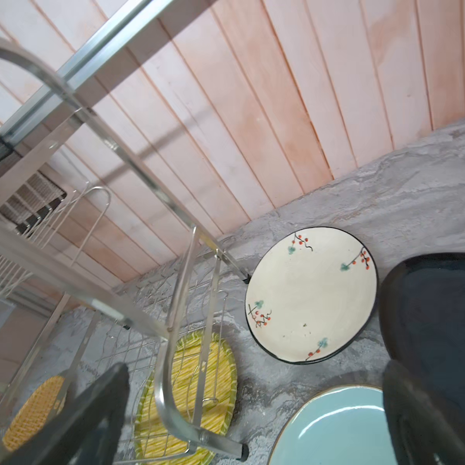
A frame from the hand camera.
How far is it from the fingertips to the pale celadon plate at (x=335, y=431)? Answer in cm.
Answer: 24.2 centimeters
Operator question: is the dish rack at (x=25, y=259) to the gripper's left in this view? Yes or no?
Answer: Yes
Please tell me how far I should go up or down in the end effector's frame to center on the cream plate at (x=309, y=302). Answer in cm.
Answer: 16.8 centimeters down
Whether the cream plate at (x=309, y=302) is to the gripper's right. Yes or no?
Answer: Yes
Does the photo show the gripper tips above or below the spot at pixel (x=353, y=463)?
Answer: Above
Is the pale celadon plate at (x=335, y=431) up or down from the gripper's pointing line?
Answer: Down
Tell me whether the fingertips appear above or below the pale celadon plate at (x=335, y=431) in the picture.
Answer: Above
